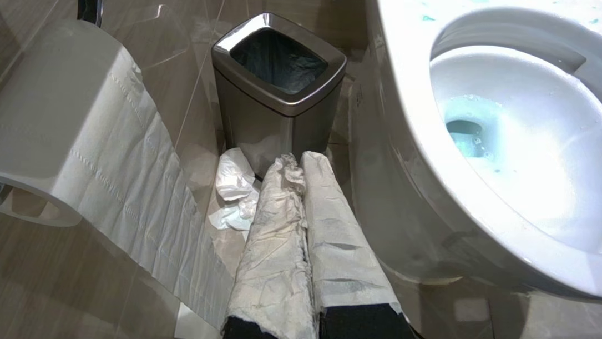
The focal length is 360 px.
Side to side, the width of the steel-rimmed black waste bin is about 25 cm.
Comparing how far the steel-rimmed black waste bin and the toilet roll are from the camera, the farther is the steel-rimmed black waste bin.
